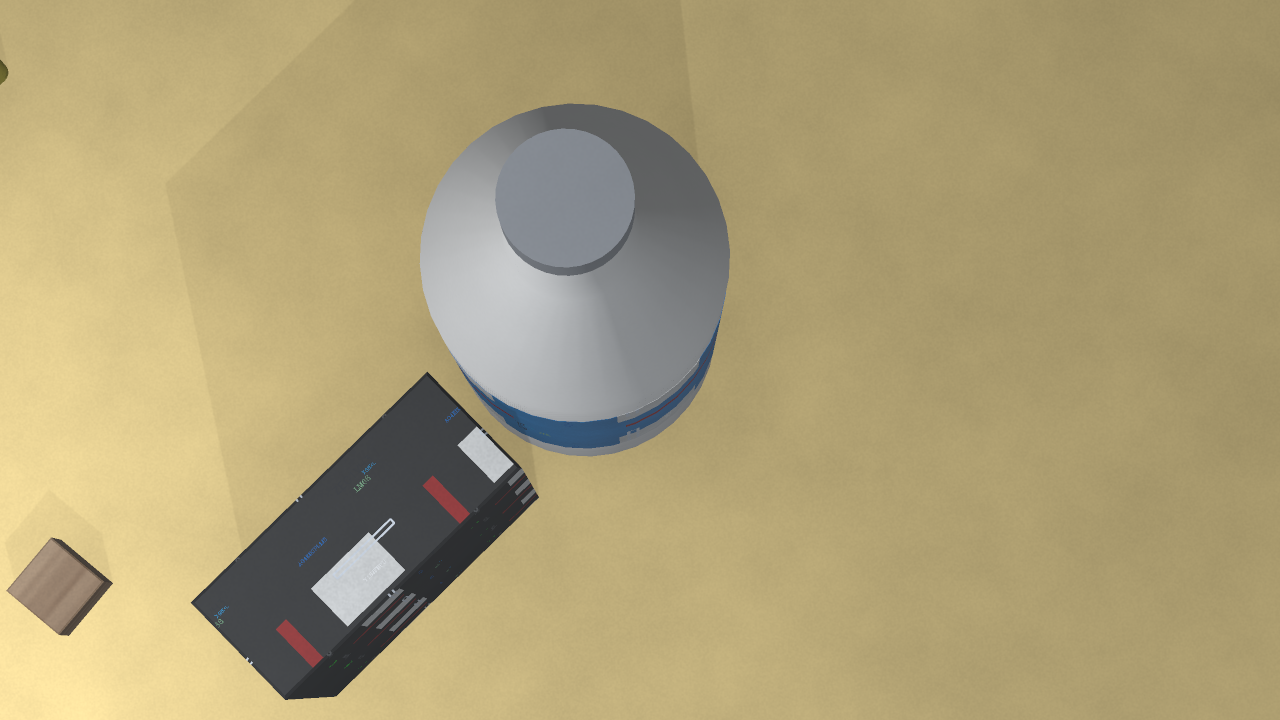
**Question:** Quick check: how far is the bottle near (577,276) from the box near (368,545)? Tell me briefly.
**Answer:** 141 mm or so.

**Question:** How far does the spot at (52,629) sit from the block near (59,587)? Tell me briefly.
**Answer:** My estimate is 12 mm.

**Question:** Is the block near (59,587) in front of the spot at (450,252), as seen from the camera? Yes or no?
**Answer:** no

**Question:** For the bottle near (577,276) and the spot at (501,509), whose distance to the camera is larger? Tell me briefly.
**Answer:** Probably the spot at (501,509).

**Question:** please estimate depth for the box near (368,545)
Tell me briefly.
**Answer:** Maybe 946 mm.

